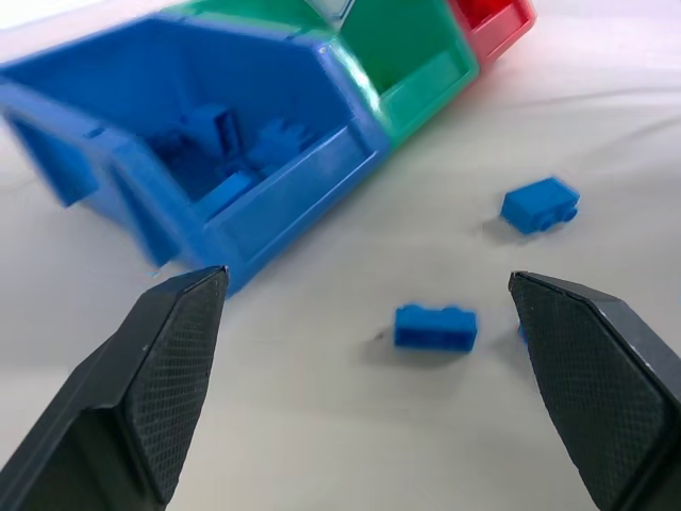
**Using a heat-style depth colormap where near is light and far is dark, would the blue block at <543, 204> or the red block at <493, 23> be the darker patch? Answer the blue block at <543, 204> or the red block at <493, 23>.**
the red block

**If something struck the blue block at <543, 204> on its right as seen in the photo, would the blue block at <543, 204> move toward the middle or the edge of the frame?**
the middle

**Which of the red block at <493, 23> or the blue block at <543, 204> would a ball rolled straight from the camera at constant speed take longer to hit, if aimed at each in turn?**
the red block

